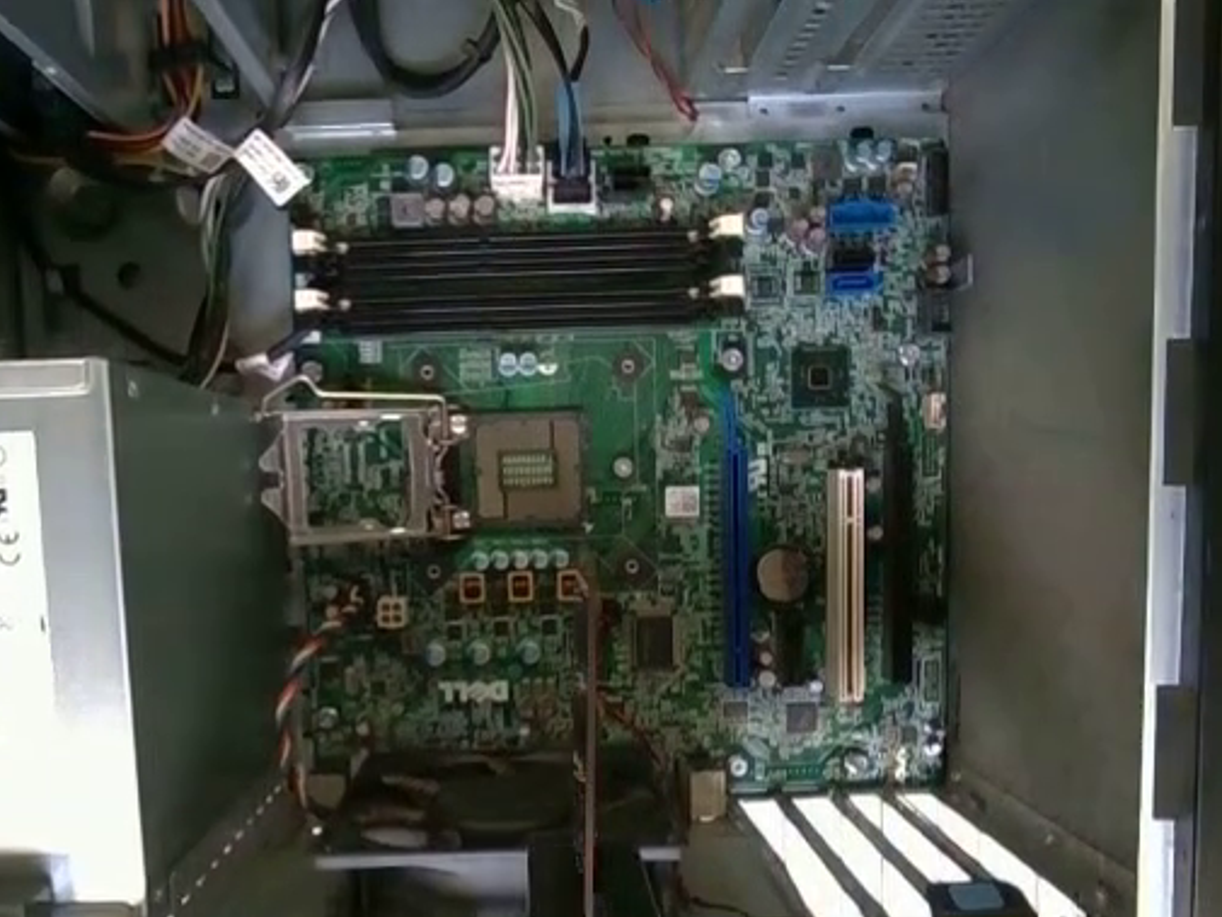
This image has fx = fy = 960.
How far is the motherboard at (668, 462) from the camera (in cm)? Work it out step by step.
Physical size ~ 24.4 cm
Edge pixels: (285, 456), (945, 468)
Size in pixels = sqrt((945 - 285)**2 + (468 - 456)**2) = 660 px
Depth = focal length * physical size / size in pixels = 960 * 24.4 / 660 = 35.5 cm
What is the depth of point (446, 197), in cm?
35.0
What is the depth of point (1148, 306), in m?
0.210
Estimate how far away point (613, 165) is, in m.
0.349
